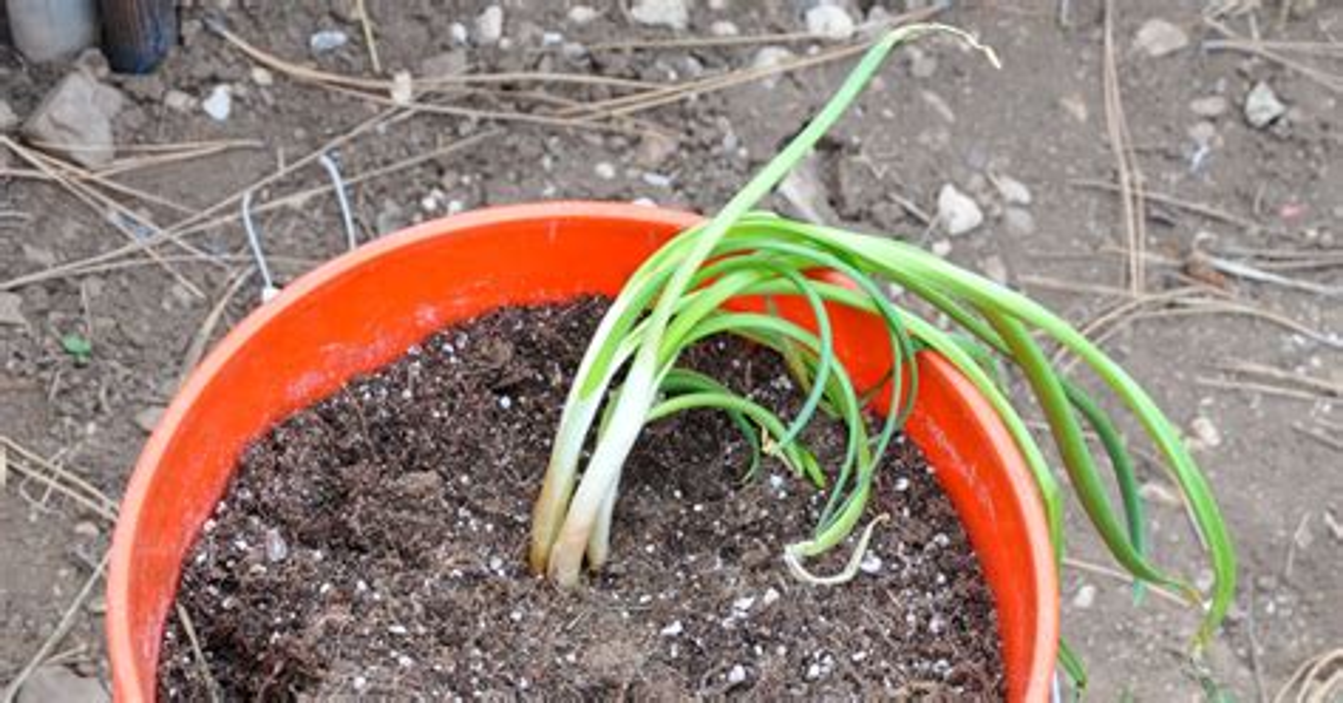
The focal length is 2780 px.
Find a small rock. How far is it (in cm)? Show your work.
Pixel: (77, 120)
Opposite edges: (49, 94), (114, 154)
Apparent size = sqrt((114 - 49)^2 + (154 - 94)^2) = 88 px
Actual size ≈ 3.7 cm
Depth = focal length * actual size / apparent size = 2780 * 3.7 / 88 = 116.9 cm
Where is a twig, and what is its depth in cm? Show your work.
Pixel: (1180, 205)
Opposite edges: (1072, 182), (1265, 228)
Apparent size = sqrt((1265 - 1072)^2 + (228 - 182)^2) = 198 px
Actual size ≈ 8.7 cm
Depth = focal length * actual size / apparent size = 2780 * 8.7 / 198 = 122.2 cm
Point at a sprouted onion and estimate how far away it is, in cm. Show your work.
Pixel: (808, 355)
Opposite edges: (593, 338), (1177, 435)
Apparent size = sqrt((1177 - 593)^2 + (435 - 338)^2) = 592 px
Actual size ≈ 18.5 cm
Depth = focal length * actual size / apparent size = 2780 * 18.5 / 592 = 86.9 cm
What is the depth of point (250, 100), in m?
1.194
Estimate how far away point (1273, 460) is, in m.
1.166
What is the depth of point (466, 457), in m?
0.900
